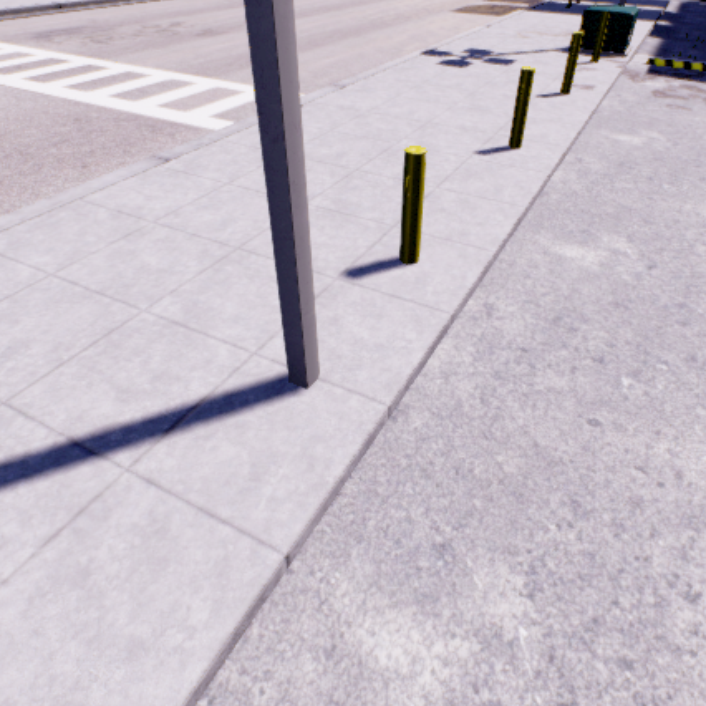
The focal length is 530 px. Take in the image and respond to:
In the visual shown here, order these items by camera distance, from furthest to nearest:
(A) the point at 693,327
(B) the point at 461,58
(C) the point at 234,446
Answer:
(B) the point at 461,58 > (A) the point at 693,327 > (C) the point at 234,446

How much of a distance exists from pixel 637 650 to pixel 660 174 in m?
7.26

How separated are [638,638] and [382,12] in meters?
24.6

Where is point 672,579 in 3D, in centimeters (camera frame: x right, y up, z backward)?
(188, -131, -309)

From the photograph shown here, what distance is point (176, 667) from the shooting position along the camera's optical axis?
9.01 ft

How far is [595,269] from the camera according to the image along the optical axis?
5.65 m

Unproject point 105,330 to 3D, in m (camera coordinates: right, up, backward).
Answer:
(-2.12, 0.22, -4.74)

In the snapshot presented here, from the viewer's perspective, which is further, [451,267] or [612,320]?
[451,267]

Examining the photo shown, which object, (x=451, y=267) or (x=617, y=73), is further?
(x=617, y=73)

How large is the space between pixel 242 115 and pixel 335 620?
9.79m

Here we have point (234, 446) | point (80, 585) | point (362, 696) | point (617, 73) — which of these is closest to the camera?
point (362, 696)

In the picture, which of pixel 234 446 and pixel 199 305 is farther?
pixel 199 305

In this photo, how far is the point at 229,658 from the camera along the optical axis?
2.90 m

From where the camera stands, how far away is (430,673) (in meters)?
2.80

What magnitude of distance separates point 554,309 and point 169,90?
1049 cm

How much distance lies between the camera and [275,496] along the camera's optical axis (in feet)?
11.3

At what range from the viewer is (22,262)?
5618 millimetres

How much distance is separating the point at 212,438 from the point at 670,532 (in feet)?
10.0

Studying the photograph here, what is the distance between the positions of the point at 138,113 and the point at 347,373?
8.87m

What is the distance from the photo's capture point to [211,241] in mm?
5926

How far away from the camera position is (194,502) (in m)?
3.42

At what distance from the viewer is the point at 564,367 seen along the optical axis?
447 centimetres

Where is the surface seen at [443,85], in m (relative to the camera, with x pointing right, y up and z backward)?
(2.02, 5.95, -11.20)
